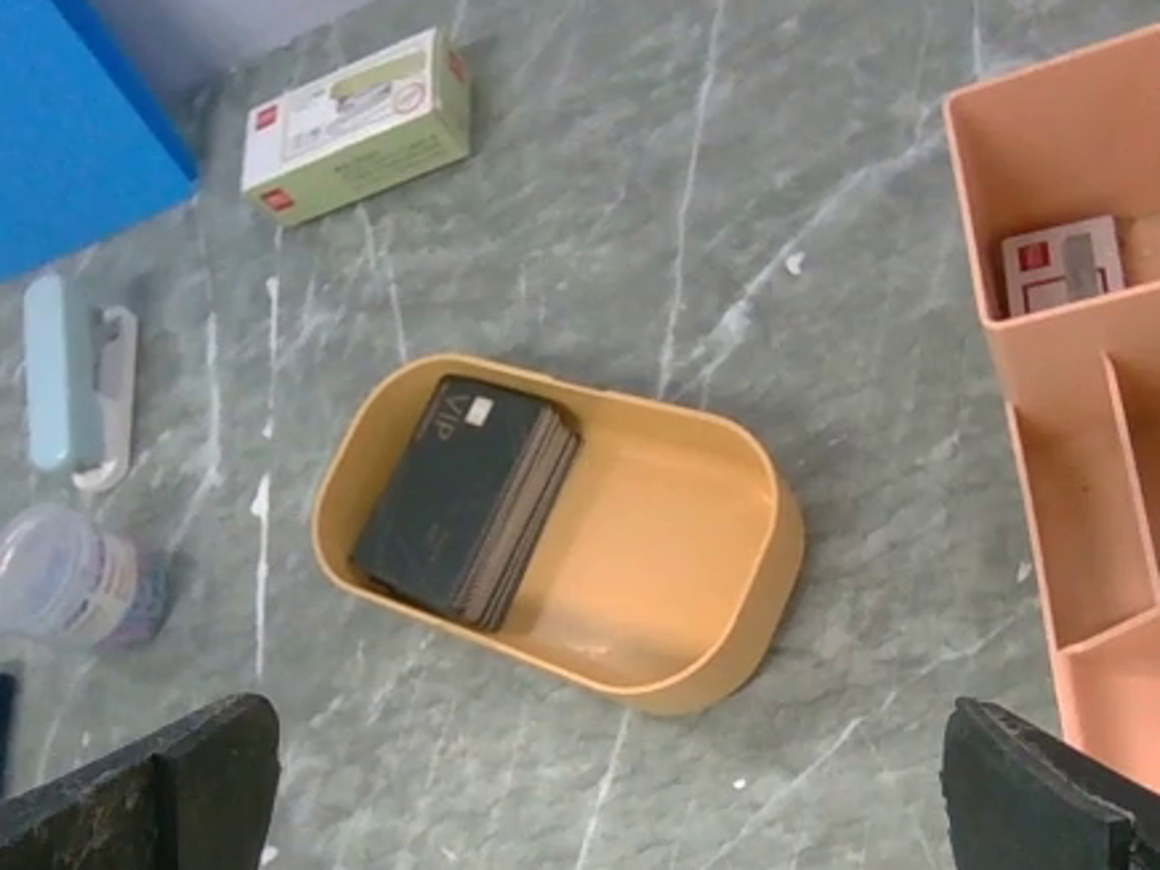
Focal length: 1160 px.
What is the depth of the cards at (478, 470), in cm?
44.6
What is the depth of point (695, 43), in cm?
51.3
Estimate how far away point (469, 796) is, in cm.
43.6
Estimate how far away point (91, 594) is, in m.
0.500
